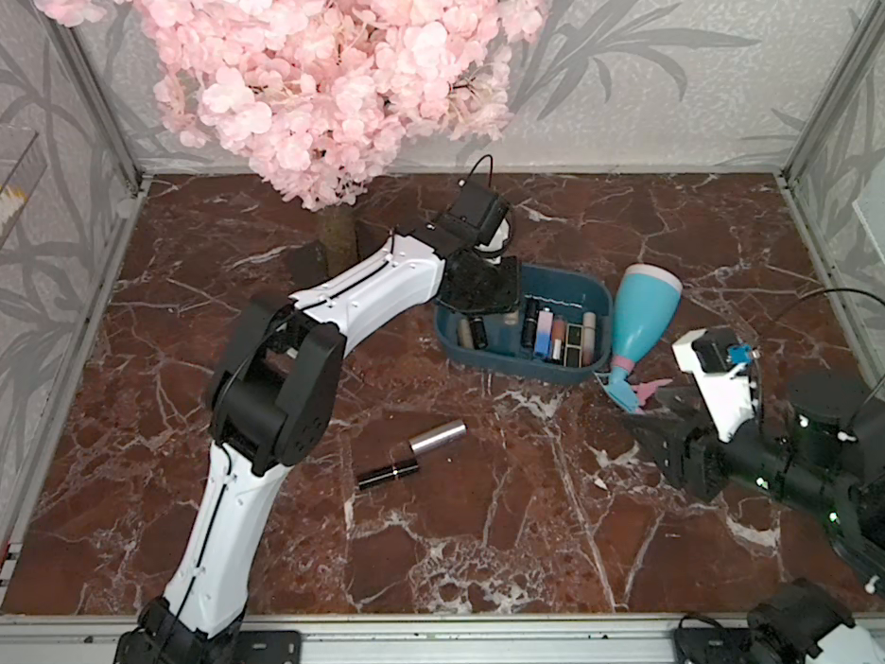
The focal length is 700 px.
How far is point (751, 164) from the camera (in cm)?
126.4
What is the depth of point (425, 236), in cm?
73.9
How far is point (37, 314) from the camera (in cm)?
100.4
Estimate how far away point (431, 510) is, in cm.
86.3
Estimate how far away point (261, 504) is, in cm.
61.3
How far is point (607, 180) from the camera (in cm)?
122.8
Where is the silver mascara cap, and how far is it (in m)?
(449, 433), 0.910 m
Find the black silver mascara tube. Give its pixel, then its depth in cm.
(396, 471), 87.5 cm
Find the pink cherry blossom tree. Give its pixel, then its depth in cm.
(322, 20), 68.0 cm
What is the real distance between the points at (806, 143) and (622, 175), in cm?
31.5
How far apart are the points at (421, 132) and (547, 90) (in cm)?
44.4
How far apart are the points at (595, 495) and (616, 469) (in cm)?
4.8
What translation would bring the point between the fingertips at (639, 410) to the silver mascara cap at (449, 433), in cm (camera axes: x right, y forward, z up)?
-18.7, 20.6, -8.3
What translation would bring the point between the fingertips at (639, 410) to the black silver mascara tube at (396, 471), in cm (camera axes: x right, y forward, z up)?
-25.5, 17.1, -12.1
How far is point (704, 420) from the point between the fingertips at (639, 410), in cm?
10.4
